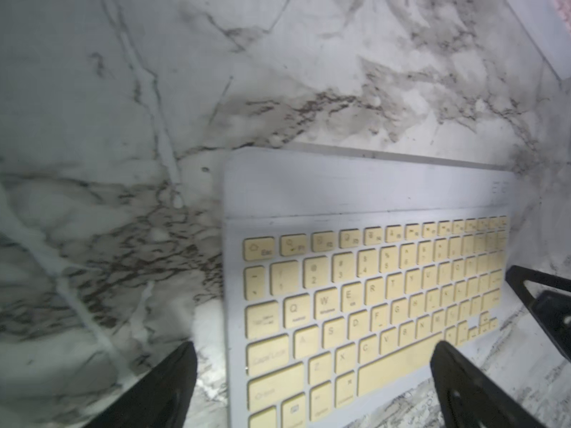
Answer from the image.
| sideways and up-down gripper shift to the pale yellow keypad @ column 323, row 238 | right by 0 inches and up by 1 inch |
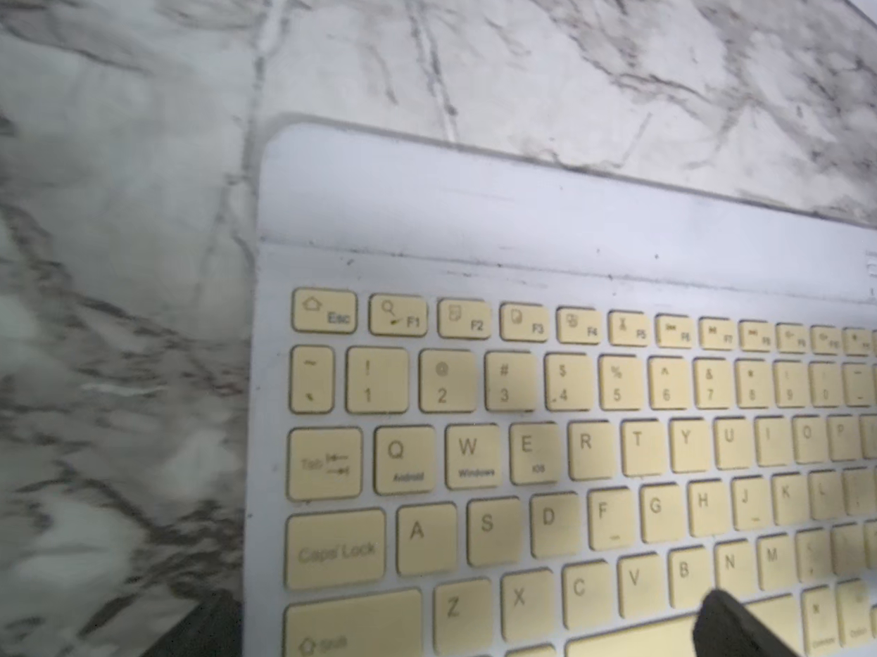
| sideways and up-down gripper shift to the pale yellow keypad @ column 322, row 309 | left by 1 inch and up by 2 inches |
